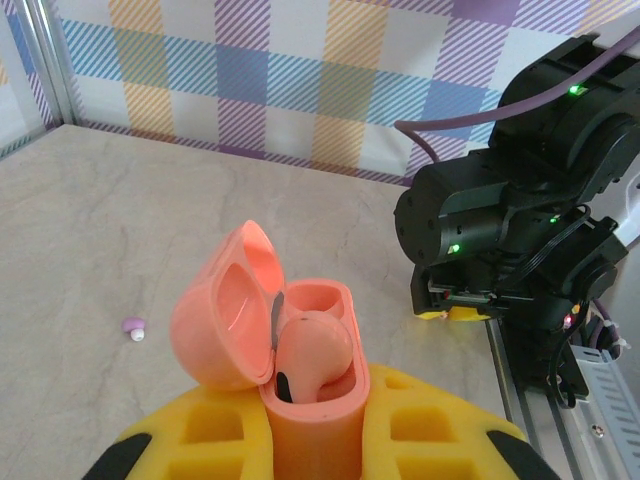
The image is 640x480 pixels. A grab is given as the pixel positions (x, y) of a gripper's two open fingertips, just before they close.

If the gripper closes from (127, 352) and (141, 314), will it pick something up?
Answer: Yes

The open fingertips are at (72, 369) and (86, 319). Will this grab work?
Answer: No

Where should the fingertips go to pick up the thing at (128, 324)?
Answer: [[112, 339], [156, 324]]

